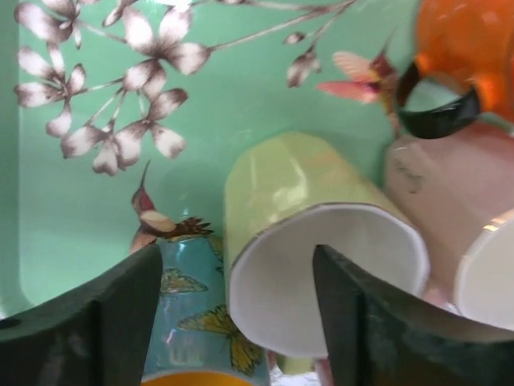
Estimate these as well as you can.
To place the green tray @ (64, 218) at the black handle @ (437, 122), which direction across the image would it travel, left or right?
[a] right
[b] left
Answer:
[a]
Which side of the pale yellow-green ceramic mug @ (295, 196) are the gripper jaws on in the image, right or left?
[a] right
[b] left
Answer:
[b]
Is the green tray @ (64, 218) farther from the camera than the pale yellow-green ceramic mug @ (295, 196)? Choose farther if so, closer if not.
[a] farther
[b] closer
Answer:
[a]
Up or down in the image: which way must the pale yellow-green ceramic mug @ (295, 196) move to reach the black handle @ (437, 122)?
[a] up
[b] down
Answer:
[a]
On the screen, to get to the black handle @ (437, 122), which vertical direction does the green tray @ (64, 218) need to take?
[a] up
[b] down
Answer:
[a]
